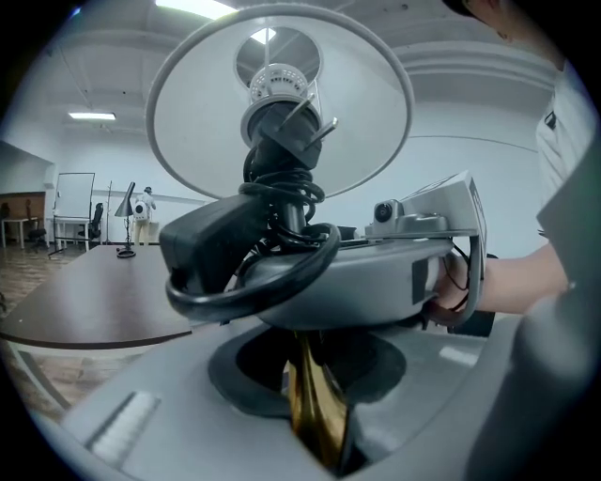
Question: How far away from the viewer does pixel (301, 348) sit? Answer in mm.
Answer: 84 mm

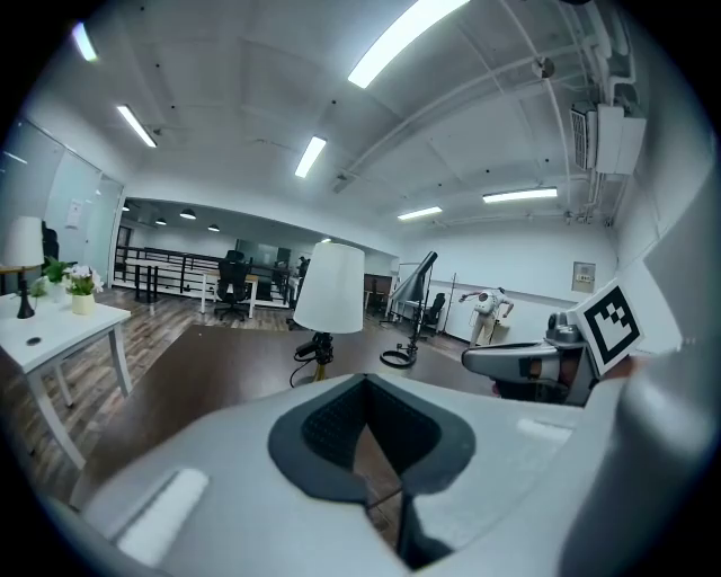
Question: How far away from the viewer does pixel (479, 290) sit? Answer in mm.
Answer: 3309 mm

